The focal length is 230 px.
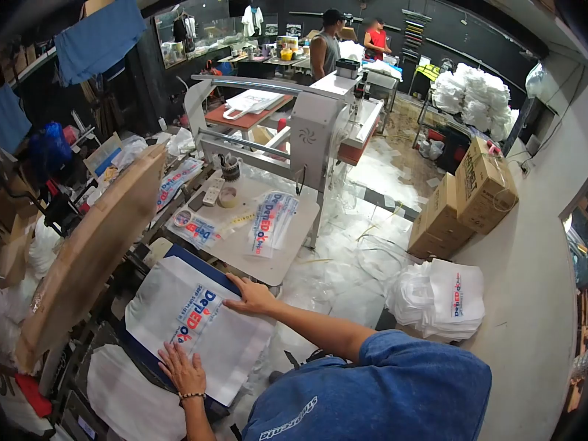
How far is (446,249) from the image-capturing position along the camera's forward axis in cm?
132.7

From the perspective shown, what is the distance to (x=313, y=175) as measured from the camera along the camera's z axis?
3.261 ft

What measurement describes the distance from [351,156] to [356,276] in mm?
836

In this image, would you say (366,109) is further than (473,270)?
Yes

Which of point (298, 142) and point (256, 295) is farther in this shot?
point (298, 142)

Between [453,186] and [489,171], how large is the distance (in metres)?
0.418

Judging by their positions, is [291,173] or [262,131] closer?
[291,173]

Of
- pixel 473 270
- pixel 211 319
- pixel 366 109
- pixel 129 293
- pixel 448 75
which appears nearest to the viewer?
pixel 211 319

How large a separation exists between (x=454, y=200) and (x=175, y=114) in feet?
9.942

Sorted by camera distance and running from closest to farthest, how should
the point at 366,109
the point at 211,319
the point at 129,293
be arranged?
the point at 211,319, the point at 129,293, the point at 366,109

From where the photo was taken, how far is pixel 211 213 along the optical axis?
872 mm

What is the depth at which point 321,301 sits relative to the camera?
4.594ft

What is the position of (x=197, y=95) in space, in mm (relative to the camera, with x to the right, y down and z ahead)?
(-534, -700, 1037)

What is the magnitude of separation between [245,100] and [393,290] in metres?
1.465

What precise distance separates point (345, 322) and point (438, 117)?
3623 millimetres

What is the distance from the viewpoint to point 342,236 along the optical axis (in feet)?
5.473

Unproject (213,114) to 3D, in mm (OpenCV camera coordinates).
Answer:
(-501, -665, 1246)

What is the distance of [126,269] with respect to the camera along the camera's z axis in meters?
0.700

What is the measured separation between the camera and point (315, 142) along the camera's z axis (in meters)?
0.876

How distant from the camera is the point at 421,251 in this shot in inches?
59.06

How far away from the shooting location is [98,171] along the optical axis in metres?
1.353

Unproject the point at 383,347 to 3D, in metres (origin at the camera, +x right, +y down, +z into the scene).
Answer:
(0.141, 0.198, 0.293)

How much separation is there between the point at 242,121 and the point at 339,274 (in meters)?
1.159
